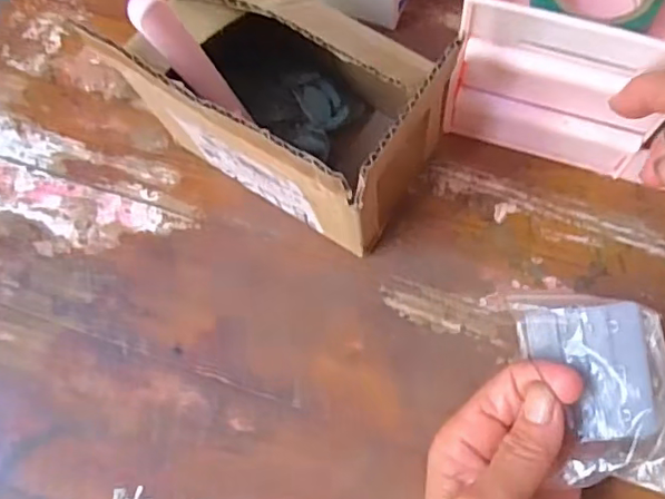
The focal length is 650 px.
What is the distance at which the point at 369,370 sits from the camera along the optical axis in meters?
0.33

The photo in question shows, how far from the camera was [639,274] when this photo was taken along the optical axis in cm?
33.4

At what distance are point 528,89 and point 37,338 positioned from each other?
0.28 meters

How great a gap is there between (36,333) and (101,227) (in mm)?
63

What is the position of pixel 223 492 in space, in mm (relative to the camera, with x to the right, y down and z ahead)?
(-51, 117, 327)

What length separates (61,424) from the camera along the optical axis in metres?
0.34

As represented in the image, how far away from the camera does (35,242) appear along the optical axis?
37.1 centimetres

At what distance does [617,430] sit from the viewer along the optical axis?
0.872 feet

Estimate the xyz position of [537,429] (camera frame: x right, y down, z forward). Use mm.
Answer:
(85, 73, 263)

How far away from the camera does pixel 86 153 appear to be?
38.4cm

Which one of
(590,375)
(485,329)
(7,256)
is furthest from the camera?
(7,256)

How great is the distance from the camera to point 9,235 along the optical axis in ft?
1.23

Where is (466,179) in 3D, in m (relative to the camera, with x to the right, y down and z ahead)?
(0.076, -0.039, 0.358)

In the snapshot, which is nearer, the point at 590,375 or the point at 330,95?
the point at 590,375

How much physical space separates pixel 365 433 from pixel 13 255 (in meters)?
0.21

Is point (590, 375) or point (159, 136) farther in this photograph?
point (159, 136)

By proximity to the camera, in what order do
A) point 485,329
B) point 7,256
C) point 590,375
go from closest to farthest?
point 590,375, point 485,329, point 7,256

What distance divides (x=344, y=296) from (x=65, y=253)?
154mm

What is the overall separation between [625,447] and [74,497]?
257 mm

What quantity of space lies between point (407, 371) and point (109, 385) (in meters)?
0.15

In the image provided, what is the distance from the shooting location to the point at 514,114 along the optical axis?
32.2cm

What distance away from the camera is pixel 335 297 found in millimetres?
343

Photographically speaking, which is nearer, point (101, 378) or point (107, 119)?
point (101, 378)
